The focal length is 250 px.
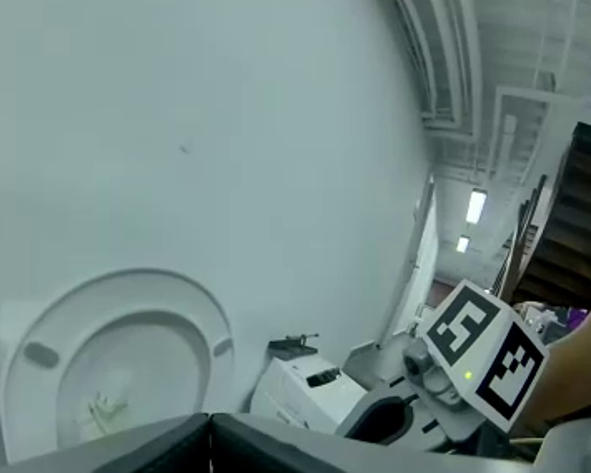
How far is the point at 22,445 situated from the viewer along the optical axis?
3.84 inches

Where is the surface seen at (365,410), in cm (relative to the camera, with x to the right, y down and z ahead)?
(7.5, 15.4, 20.6)

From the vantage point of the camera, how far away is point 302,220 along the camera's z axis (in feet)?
3.05

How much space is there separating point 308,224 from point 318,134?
32.3cm

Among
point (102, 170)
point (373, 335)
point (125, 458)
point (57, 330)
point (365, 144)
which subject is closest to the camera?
point (125, 458)

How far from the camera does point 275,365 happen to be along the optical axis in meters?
0.87

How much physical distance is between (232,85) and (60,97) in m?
0.39

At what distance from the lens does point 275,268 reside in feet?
2.78

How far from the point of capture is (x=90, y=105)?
1.077 ft

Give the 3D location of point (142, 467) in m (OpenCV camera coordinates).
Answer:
(-0.035, 0.060, 0.039)

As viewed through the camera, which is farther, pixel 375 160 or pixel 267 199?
pixel 375 160

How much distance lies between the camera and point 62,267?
1.018 feet

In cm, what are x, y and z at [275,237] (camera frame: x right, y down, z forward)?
(-6.2, 0.2, 81.6)

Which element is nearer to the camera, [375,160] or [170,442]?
[170,442]

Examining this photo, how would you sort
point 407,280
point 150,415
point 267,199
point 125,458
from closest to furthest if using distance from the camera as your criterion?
1. point 125,458
2. point 150,415
3. point 267,199
4. point 407,280

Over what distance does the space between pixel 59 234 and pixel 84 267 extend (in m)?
0.08

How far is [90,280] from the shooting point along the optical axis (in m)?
0.20

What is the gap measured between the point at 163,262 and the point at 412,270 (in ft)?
9.98

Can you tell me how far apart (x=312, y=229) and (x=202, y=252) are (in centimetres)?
50.9

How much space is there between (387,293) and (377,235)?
1009 mm

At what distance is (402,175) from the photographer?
6.664ft

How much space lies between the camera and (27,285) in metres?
0.26

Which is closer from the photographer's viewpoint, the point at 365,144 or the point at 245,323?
the point at 245,323
